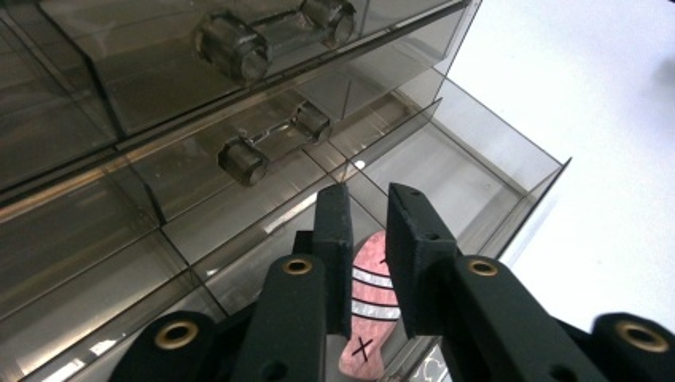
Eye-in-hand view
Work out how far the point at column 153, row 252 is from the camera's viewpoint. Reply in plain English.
The camera is separated from the point at column 153, row 252 by 12.8 centimeters.
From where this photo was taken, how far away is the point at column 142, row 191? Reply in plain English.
The camera is separated from the point at column 142, row 191 by 8.1 centimeters.
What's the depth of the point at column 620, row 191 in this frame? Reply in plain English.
The scene depth at the point at column 620, row 191 is 19.7 centimeters.
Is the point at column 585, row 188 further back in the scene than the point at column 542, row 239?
Yes
